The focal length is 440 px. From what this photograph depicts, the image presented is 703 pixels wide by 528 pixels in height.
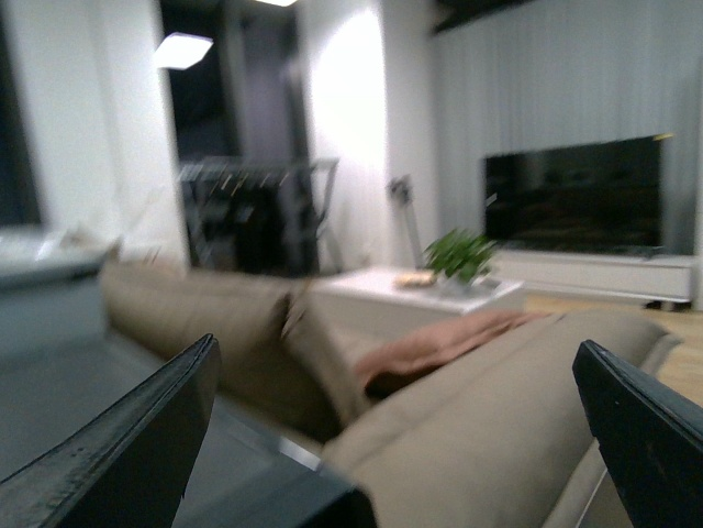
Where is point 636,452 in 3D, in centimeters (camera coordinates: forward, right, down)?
(8.0, 5.3, 3.3)

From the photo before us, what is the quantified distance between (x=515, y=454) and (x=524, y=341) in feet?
1.377

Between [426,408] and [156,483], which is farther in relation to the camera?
[426,408]

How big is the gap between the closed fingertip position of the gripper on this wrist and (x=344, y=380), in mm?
614

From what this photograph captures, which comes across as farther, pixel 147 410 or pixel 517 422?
pixel 517 422

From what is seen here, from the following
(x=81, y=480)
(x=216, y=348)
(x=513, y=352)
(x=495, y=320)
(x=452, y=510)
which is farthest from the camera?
(x=495, y=320)

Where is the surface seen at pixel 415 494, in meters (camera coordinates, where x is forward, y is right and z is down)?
(0.437, 0.065, 0.224)

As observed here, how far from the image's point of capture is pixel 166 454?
0.078 meters

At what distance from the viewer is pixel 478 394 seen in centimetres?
65.0

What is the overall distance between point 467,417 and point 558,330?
1.404 feet

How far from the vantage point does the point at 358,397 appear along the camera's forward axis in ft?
2.326

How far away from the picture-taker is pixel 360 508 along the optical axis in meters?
0.287

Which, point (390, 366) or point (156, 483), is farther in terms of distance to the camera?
point (390, 366)

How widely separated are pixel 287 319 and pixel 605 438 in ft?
1.887

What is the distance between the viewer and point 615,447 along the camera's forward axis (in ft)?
0.279

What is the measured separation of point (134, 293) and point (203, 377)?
92.9 centimetres

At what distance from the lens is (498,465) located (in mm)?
491

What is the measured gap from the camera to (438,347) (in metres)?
1.012

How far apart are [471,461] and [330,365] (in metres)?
0.260

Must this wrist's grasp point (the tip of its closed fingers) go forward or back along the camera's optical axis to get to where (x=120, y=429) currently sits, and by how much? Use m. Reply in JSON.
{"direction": "back", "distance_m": 0.033}

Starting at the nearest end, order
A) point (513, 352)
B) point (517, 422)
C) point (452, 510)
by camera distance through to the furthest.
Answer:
point (452, 510) < point (517, 422) < point (513, 352)

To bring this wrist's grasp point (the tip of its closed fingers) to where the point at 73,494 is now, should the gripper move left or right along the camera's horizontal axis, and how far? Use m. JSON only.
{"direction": "left", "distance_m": 0.047}

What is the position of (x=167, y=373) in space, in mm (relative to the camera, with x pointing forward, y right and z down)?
(82, -35, 19)

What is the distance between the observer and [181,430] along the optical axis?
0.271 feet

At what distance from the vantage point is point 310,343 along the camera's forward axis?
2.169 ft

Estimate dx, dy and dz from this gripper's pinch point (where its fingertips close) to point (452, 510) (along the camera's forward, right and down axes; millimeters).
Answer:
(321, 88, 215)

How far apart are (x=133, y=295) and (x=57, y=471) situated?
3.101ft
